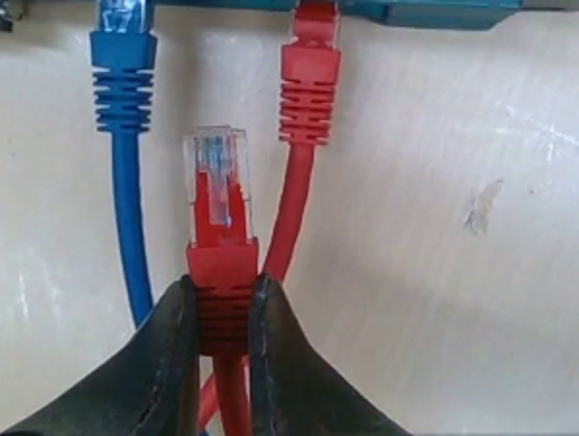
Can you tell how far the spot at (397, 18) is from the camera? 7.0 inches
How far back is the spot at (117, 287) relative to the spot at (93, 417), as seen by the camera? 4.9 inches
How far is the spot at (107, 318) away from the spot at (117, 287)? 0.4 inches
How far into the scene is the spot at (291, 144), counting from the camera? 7.0 inches
